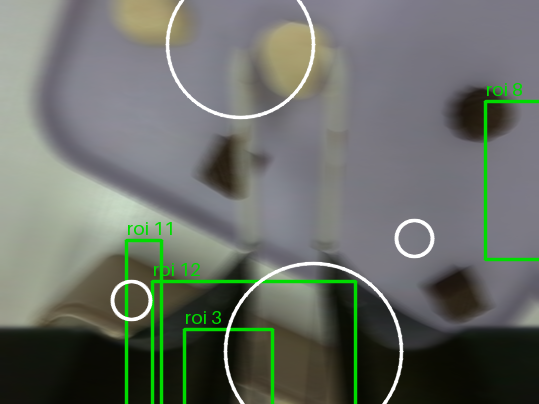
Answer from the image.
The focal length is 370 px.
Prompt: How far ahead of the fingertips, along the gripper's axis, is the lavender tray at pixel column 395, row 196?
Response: 6 centimetres

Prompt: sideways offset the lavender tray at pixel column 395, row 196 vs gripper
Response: Right 6 centimetres

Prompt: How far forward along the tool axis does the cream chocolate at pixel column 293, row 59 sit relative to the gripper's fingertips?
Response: 9 centimetres

